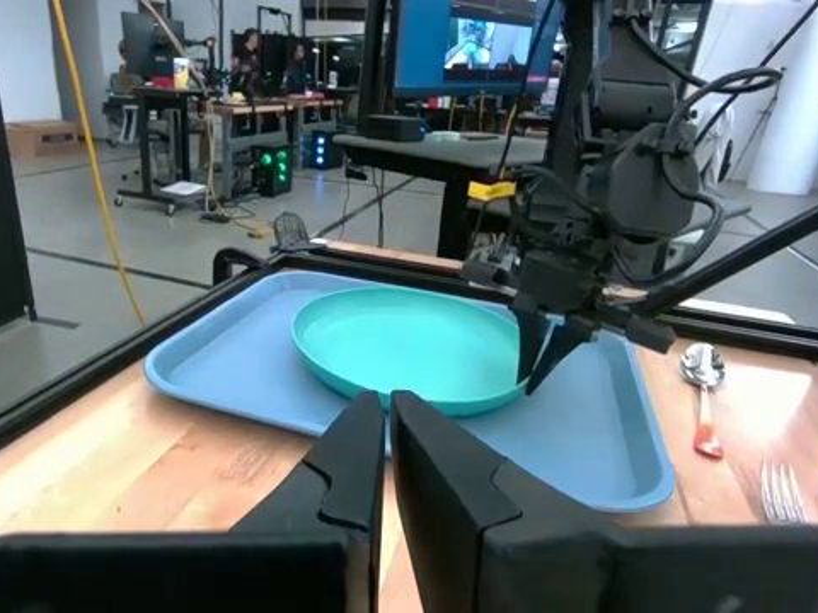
<question>Can you see if the tray located at [575, 431] is left of the fingertips? Return a boolean.</question>
<answer>False</answer>
<question>What distance is the tray located at [575, 431] from the camera at, in inches? Digits only.</question>
<answer>18.7</answer>
<question>In the wrist cam, what up/down offset separates the end effector's pointing axis from the tray located at [575, 431], in inches?</question>
<answer>down: 8.0</answer>
